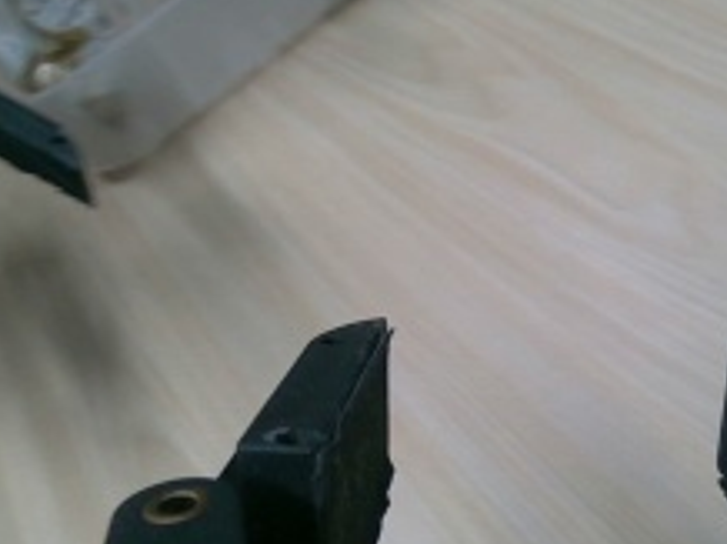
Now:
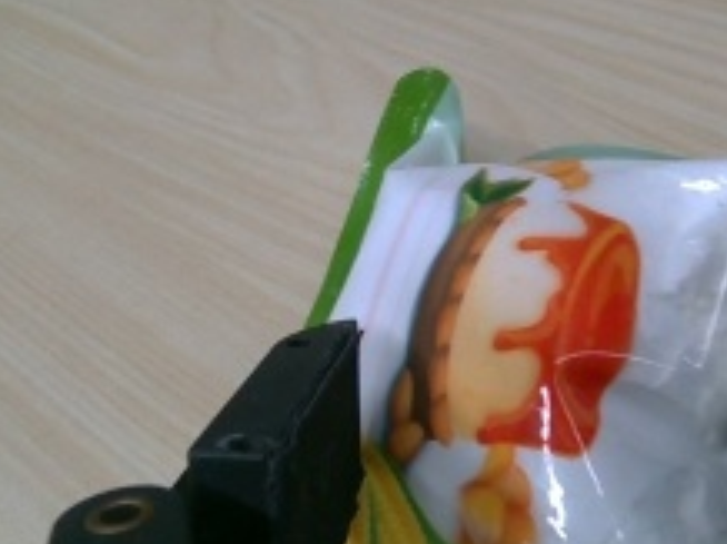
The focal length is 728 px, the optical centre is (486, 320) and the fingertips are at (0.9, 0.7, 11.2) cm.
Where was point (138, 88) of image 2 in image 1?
[609, 241]
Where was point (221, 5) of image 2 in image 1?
[689, 163]
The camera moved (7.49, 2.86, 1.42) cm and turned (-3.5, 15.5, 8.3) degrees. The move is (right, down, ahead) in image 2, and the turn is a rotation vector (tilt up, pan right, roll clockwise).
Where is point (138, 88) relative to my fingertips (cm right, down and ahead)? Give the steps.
In image 1: (609, 241)
Lens distortion: small
With the camera's turn undone = (609, 241) rotated by (3.5, -15.5, -8.3) degrees = (395, 194)
Shift in x = 395 - 138 = 257 px
Pixels from centre = 395 - 486 = -91 px
Depth = (focal length * move right - pixels from centre * move ahead) / shift = (728 * 7.49 - (-91) * 1.42) / 257 = (5452.72 - (-129.22)) / 257 = 5581.94 / 257 = 21.7 cm
Right of the camera ≈ -10.5 cm
Down from the camera ≈ -7.0 cm
From the fingertips = (right, down, depth) - fingertips = (-10.5, -7.0, 21.7) - (0.9, 0.7, 11.2) = (-11.4, -7.7, 10.5) cm
Between the fingers? no
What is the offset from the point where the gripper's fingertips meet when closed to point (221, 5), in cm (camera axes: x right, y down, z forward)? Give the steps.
In image 1: (689, 163)
Lens distortion: small
With the camera's turn undone = (689, 163) rotated by (3.5, -15.5, -8.3) degrees = (462, 108)
Shift in x = 462 - 221 = 241 px
Pixels from centre = 462 - 486 = -24 px
Depth = (focal length * move right - pixels from centre * move ahead) / shift = (728 * 7.49 - (-24) * 1.42) / 241 = (5452.72 - (-34.08)) / 241 = 5486.8 / 241 = 22.8 cm
Right of the camera = (x - centre x) * depth / focal length = (221 - 486) * 22.8 / 728 = -8.3 cm
Down from the camera = (y - centre y) * depth / focal length = (5 - 320) * 22.8 / 728 = -9.9 cm
From the fingertips = (right, down, depth) - fingertips = (-8.3, -9.9, 22.8) - (0.9, 0.7, 11.2) = (-9.2, -10.6, 11.6) cm
Between the fingers? no
